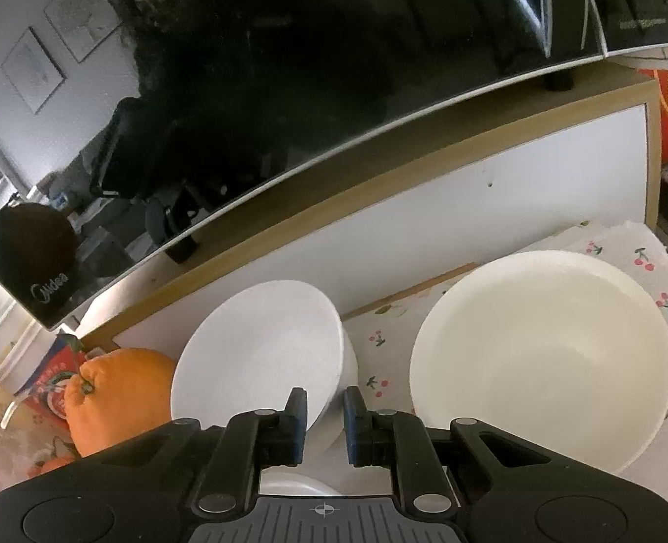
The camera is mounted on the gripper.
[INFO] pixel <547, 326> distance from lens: 16.7 centimeters
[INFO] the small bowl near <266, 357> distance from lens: 18.6 centimeters
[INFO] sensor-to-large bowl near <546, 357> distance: 16.7 centimeters
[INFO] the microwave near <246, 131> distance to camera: 15.1 centimeters
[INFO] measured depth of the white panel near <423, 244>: 23.6 centimeters
